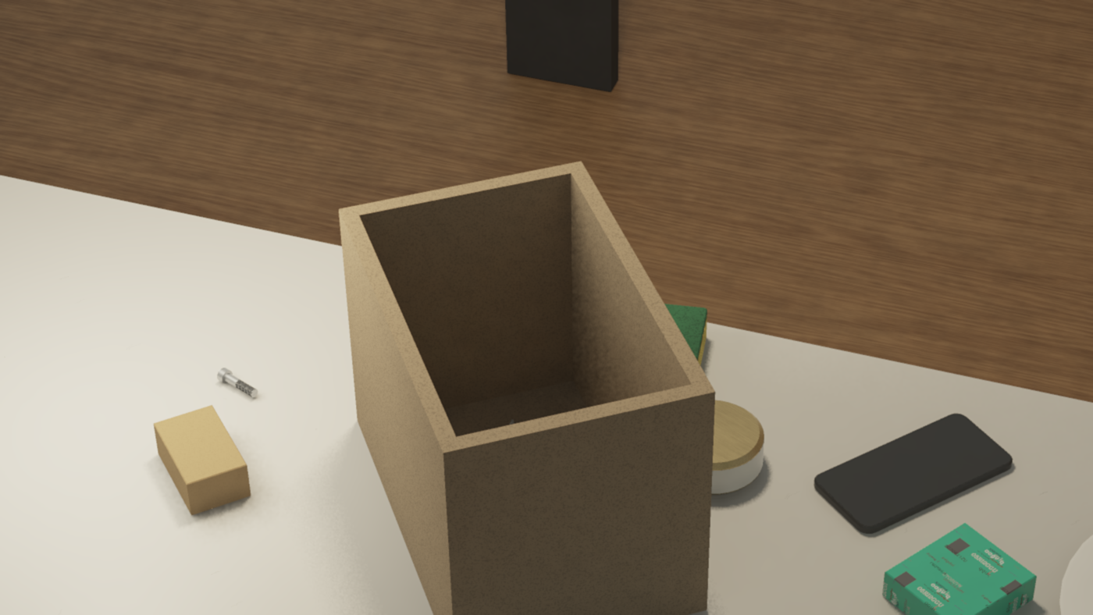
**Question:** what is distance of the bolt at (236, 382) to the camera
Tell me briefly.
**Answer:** 201 cm, roughly.

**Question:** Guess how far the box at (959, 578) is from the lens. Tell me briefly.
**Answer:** Approximately 179 cm.

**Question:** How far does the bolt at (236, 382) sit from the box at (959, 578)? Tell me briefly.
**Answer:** ~63 cm

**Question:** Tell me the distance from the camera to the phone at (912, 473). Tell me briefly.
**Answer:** It's about 191 cm away.

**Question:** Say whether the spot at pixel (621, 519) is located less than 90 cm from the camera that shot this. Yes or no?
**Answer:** No

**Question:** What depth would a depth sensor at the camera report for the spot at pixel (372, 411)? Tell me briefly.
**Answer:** 189 cm from the camera.

